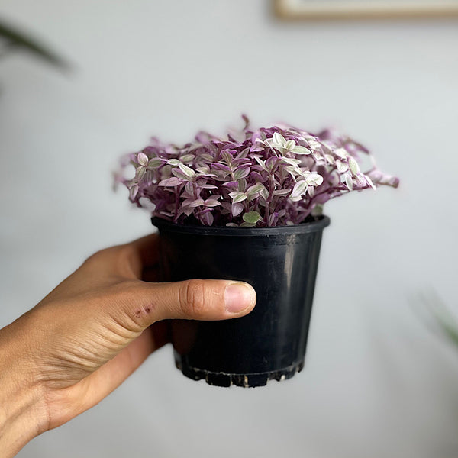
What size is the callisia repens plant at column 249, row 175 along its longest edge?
Approx. 16.0 cm

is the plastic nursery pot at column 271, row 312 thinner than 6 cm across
No

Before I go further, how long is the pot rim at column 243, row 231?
Approx. 10.0 cm

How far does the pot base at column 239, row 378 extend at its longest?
Approx. 7.1 cm

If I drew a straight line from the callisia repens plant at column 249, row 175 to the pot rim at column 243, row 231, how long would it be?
Approx. 3.3 cm

